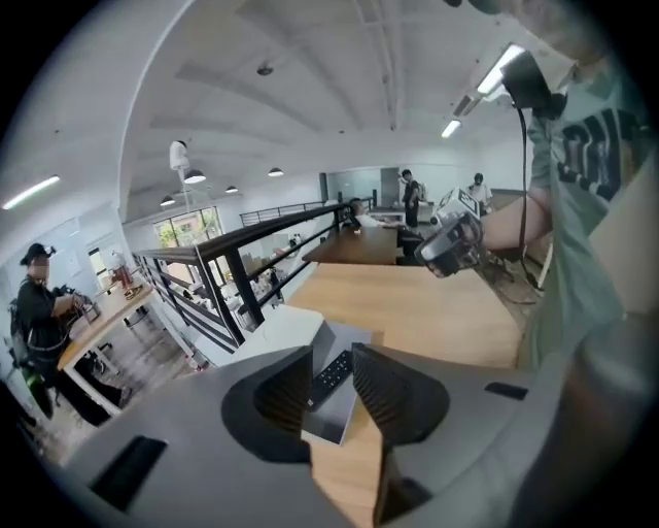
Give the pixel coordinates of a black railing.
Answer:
(237, 270)

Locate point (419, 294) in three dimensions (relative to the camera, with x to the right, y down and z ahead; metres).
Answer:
(0.320, 0.101, 0.521)

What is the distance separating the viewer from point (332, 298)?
567 millimetres

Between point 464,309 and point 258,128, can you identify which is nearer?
point 464,309

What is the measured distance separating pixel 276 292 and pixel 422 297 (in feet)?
2.636

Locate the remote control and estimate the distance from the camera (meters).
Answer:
(336, 367), 0.297 meters

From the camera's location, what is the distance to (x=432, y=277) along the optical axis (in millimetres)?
605

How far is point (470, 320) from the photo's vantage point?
0.365 m

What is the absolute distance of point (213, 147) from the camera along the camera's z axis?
325.8 cm

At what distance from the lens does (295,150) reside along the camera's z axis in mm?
4961

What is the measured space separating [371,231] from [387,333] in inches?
49.65

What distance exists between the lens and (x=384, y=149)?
445.1 cm

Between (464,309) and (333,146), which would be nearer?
(464,309)

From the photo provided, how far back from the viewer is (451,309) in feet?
1.384

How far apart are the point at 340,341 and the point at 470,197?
432 mm

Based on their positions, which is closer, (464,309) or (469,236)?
(469,236)

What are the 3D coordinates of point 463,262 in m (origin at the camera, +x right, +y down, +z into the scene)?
(0.257, -0.008, 0.250)

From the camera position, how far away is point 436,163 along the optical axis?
159.74 inches

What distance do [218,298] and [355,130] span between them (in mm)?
6148
